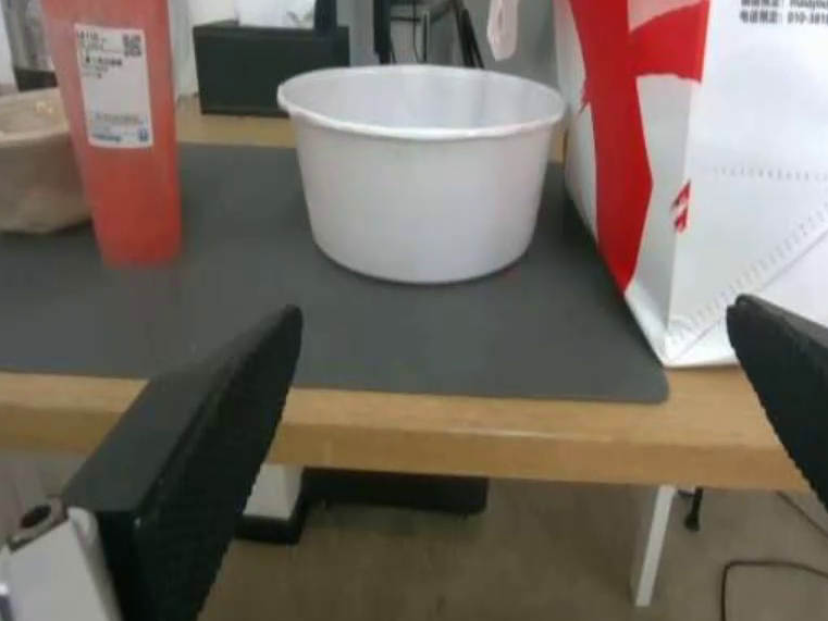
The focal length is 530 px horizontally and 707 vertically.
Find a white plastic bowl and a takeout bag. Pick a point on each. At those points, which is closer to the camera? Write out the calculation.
White plastic bowl: at (423, 159), depth: about 34.1 cm
Takeout bag: at (775, 30), depth: about 27.8 cm
Depths: 27.8 < 34.1
Closer to the camera: takeout bag
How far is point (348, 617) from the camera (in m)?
1.12
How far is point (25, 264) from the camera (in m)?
0.38
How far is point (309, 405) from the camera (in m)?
0.28
